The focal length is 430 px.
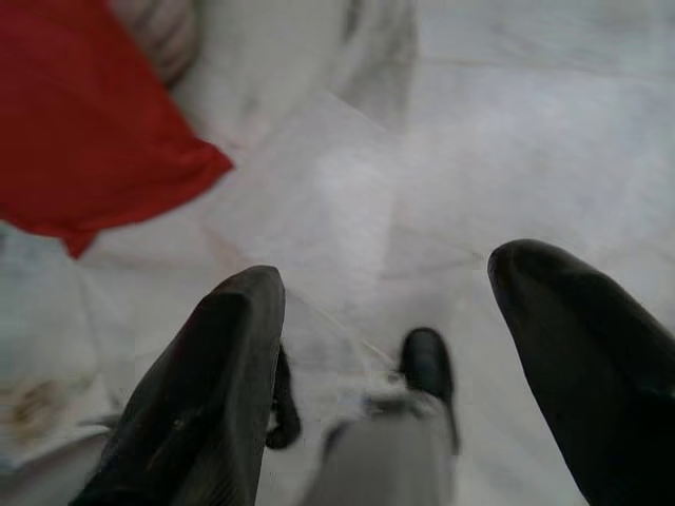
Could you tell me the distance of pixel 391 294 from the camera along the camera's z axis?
0.647m

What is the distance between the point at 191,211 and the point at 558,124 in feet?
1.925

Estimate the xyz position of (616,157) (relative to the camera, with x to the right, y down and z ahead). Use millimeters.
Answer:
(387, -125, 587)

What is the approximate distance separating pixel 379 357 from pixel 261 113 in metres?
0.438

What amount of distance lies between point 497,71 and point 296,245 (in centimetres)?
39.6

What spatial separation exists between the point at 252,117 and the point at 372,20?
244mm

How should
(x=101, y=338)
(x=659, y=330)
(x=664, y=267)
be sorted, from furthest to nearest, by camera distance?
(x=101, y=338) → (x=664, y=267) → (x=659, y=330)

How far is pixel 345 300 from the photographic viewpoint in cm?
66.1

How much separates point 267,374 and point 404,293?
571 millimetres

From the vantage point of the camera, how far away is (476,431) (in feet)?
2.035

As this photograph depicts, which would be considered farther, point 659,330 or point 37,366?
point 37,366

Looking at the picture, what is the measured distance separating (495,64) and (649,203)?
0.288 metres

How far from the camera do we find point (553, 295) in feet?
0.246

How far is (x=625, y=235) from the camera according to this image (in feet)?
1.918

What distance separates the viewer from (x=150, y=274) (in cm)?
77.0

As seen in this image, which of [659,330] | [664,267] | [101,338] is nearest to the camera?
[659,330]

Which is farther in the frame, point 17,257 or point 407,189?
point 17,257

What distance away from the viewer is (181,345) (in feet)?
0.213

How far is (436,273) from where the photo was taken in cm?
63.4

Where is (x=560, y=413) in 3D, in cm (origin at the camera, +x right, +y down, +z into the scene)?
(4.1, 3.1, 7.8)

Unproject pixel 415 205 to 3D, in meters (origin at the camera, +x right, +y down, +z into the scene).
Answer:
(0.117, -0.064, 0.641)

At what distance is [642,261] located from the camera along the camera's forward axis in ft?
1.905

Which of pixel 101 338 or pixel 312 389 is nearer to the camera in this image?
pixel 312 389
